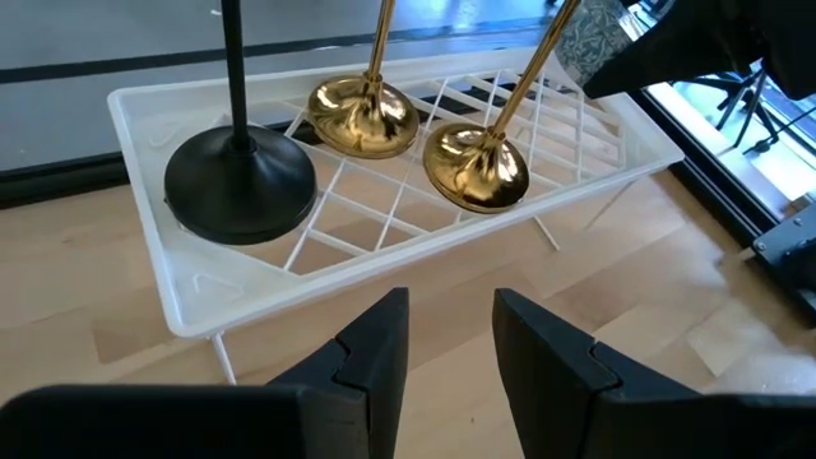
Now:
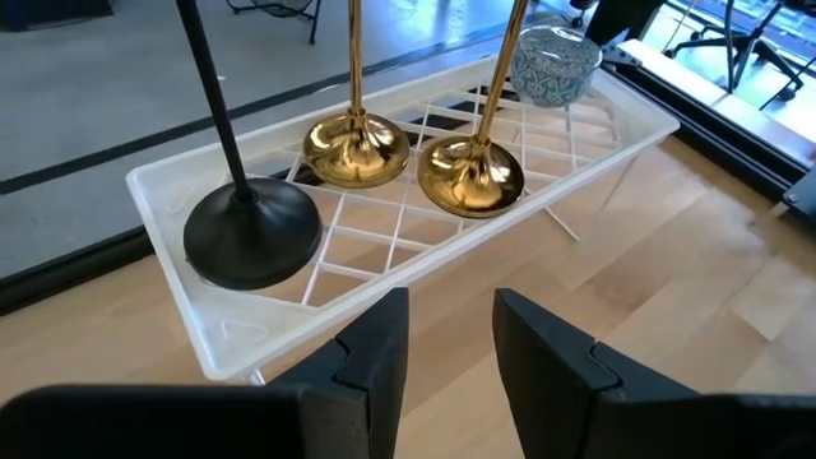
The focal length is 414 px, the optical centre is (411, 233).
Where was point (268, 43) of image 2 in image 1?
out of view
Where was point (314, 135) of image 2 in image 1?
[321, 93]
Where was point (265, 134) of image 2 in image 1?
[268, 81]
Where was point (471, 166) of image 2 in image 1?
[480, 156]
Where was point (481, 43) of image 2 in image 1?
[489, 35]
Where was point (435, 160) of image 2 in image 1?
[444, 144]
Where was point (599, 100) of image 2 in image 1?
[610, 115]
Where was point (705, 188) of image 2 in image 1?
[684, 221]
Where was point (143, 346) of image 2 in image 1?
[95, 281]
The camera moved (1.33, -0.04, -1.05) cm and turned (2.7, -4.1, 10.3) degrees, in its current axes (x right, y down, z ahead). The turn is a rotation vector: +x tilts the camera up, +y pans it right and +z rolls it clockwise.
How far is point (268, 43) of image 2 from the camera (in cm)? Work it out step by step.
Same point in image 1: out of view, so can't triangulate
Depth by eye ≈ 207.8 cm
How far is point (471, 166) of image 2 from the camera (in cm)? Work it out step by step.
Same point in image 1: (480, 156)
Lens distortion: small
With the camera's turn undone = (480, 156) rotated by (-2.7, 4.1, -10.3) degrees = (497, 161)
Shift in x = 497 - 471 = 26 px
Pixels from centre = 497 - 411 = 86 px
Depth = (focal length × move right - pixels from centre × move ahead) / shift = (414 × 1.33 - 86 × (-1.05)) / 26 = (550.62 - (-90.3)) / 26 = 640.92 / 26 = 24.7 cm
